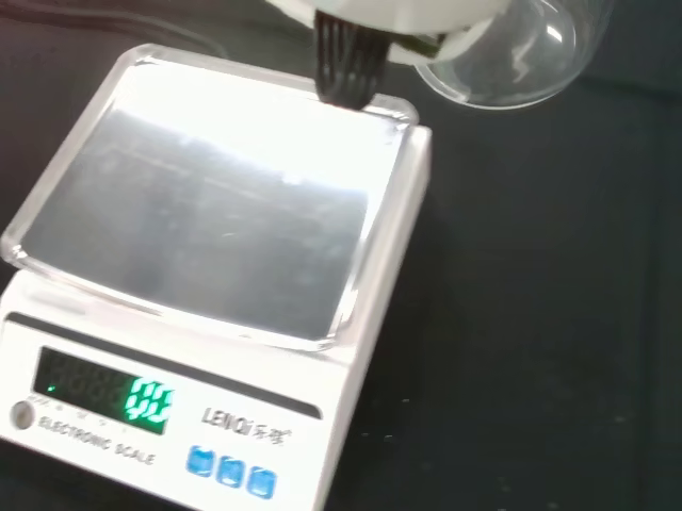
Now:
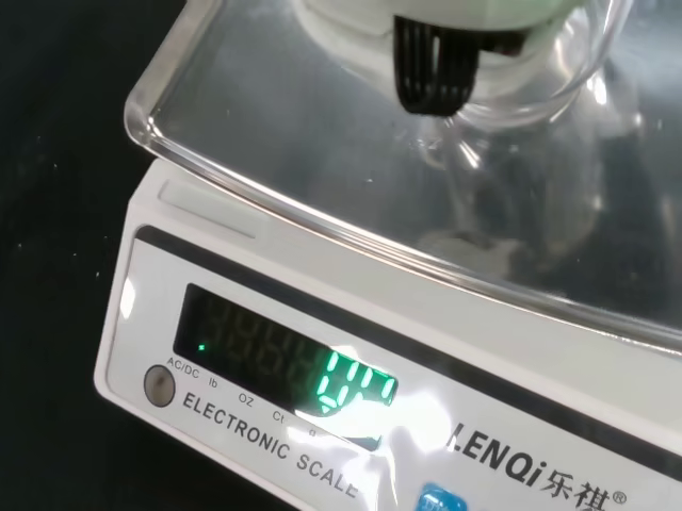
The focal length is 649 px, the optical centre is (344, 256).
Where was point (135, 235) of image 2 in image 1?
[6, 318]
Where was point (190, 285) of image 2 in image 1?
[42, 347]
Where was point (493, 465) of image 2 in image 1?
[227, 428]
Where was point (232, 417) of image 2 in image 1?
[72, 428]
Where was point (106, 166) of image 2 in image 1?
out of view
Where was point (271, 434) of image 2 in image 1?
[98, 435]
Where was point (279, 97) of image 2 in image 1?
[100, 231]
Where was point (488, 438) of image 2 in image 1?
[223, 412]
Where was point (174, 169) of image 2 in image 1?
[31, 276]
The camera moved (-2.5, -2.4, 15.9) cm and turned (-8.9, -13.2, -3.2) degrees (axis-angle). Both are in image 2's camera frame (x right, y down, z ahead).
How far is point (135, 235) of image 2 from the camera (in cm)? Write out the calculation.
In image 1: (6, 318)
Lens distortion: small
With the camera's turn undone = (6, 318) rotated by (8.9, 13.2, 3.2) degrees = (179, 202)
Shift in x = 179 - 135 = 44 px
Pixels from centre = 179 - 344 = -165 px
Depth = (focal length * move right - pixels from centre * move ahead) / shift = (649 * (-2.5) - (-165) * 15.9) / 44 = (-1622.5 - (-2623.5)) / 44 = 1001 / 44 = 22.8 cm
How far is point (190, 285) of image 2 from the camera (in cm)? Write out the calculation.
In image 1: (42, 347)
Lens distortion: small
With the camera's turn undone = (42, 347) rotated by (8.9, 13.2, 3.2) degrees = (209, 231)
Shift in y = 231 - 285 = -54 px
Pixels from centre = 231 - 256 = -25 px
Depth = (focal length * move down - pixels from centre * move ahead) / shift = (649 * (-2.4) - (-25) * 15.9) / (-54) = (-1557.6 - (-397.5)) / (-54) = -1160.1 / (-54) = 21.5 cm
